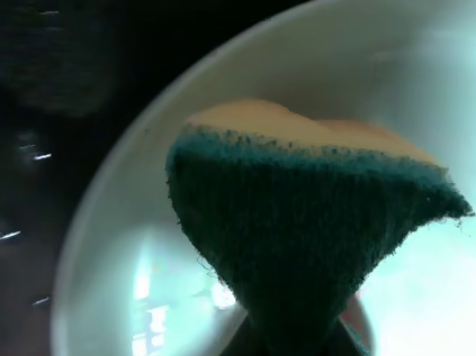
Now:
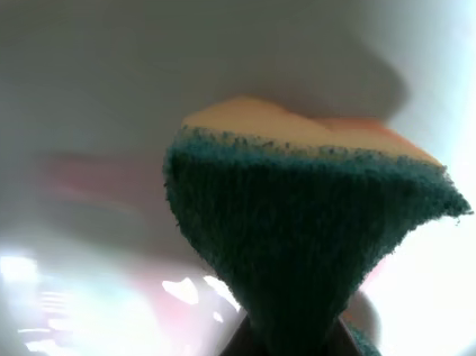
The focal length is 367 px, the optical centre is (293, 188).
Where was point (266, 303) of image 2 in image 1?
on the gripper
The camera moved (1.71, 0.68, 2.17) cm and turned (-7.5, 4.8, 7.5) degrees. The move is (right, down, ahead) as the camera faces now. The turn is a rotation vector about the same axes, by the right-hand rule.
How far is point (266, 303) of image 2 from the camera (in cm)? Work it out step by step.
Same point in image 1: it moves with the camera, so can't triangulate
Depth by eye ≈ 6.8 cm
